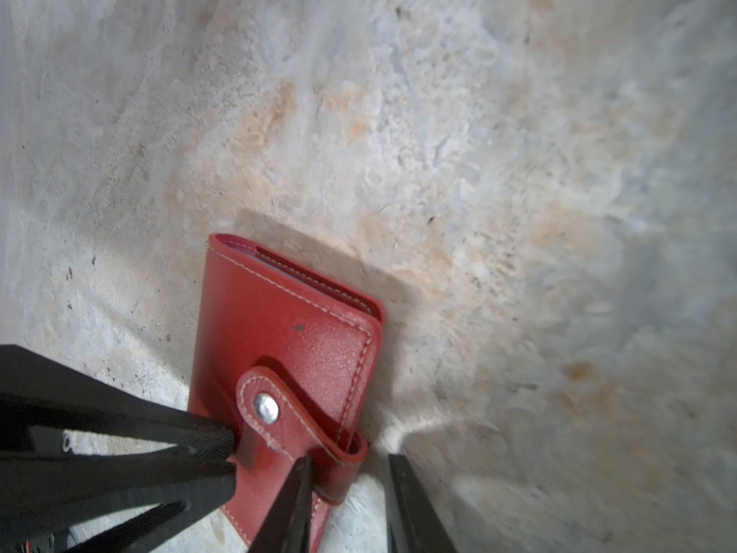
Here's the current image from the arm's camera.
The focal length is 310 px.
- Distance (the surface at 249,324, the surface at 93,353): 19.9 cm
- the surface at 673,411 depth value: 6.5 cm
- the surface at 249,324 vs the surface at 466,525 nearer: the surface at 466,525
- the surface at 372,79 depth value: 9.7 cm
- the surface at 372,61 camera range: 9.6 cm
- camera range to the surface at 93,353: 21.4 cm
